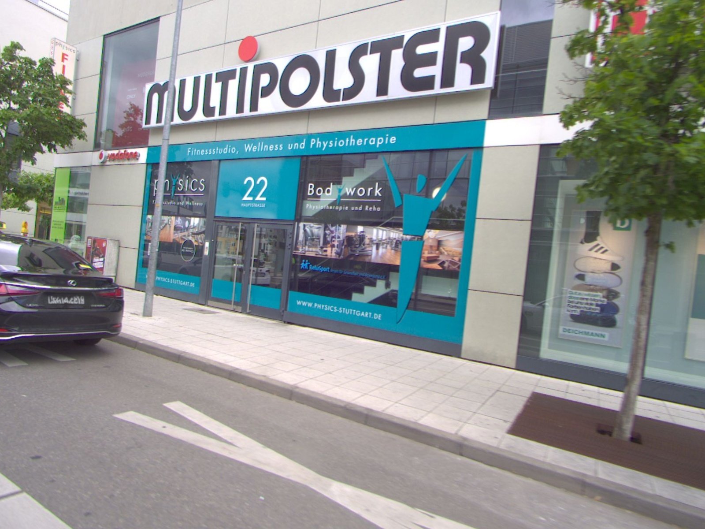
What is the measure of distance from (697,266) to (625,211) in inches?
156

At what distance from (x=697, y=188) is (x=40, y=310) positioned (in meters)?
6.95

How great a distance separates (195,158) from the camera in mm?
11707

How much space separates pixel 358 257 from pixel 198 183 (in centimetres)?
539

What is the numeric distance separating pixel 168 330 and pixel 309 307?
305 centimetres

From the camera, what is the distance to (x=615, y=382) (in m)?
6.64

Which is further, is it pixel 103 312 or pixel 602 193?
pixel 103 312

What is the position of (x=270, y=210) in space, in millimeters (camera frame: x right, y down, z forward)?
(-1962, -1241, 10322)

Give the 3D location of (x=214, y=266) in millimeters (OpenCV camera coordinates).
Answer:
(-3578, 65, 11211)

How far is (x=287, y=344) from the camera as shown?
749 cm

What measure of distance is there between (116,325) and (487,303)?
230 inches

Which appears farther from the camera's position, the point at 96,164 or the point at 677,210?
the point at 96,164

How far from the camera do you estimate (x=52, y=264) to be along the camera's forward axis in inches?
233

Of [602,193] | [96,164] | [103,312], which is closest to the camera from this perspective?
[602,193]

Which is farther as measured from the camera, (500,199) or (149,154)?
(149,154)

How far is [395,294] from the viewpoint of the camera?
939cm

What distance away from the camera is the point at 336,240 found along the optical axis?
933 cm

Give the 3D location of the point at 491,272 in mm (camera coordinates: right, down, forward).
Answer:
(2422, 145, 7691)

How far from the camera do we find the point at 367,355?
7.38 meters

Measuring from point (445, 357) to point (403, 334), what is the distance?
951mm

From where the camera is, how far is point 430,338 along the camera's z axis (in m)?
8.17

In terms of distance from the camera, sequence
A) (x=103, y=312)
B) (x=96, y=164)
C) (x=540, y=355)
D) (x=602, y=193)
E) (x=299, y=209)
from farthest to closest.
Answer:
(x=96, y=164), (x=299, y=209), (x=540, y=355), (x=103, y=312), (x=602, y=193)

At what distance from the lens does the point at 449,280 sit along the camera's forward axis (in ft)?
27.8
